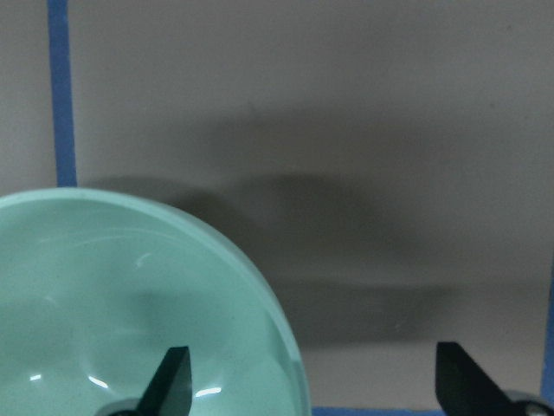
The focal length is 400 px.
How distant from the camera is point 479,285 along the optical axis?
0.189 metres

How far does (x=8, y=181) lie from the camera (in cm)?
19.3

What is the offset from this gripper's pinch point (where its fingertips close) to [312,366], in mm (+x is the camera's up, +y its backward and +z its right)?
(-20, -39, 4)

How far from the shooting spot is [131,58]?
181 millimetres

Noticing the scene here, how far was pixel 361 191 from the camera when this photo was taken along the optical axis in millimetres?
184

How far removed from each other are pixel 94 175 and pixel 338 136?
11.6cm

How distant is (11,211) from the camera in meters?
0.159

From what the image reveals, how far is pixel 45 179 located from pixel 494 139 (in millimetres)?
209

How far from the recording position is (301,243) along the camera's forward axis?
0.622ft

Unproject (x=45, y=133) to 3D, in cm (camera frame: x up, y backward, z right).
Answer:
(3.6, -18.9, -11.0)

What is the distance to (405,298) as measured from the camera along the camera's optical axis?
0.628ft

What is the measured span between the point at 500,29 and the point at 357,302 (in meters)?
0.136

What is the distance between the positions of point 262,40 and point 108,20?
2.75 inches

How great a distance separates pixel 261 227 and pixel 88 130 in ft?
0.304

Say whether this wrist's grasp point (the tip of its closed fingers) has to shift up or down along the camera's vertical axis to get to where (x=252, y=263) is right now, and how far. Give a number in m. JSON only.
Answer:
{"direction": "up", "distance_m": 0.032}

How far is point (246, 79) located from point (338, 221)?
7.7 centimetres

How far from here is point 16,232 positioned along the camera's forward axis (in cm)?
16.4

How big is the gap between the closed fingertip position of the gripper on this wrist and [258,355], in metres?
0.036

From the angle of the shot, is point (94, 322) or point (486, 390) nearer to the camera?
point (486, 390)

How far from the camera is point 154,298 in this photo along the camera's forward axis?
0.187 meters

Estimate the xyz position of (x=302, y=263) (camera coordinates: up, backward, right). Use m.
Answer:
(-0.026, -0.191, 0.011)

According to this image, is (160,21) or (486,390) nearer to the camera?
(486,390)

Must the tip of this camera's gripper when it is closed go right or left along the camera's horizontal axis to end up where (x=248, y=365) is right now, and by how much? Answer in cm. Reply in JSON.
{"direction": "left", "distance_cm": 2.7}

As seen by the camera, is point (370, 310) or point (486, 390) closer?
point (486, 390)

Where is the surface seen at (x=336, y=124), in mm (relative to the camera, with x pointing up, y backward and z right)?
(38, -180, 26)
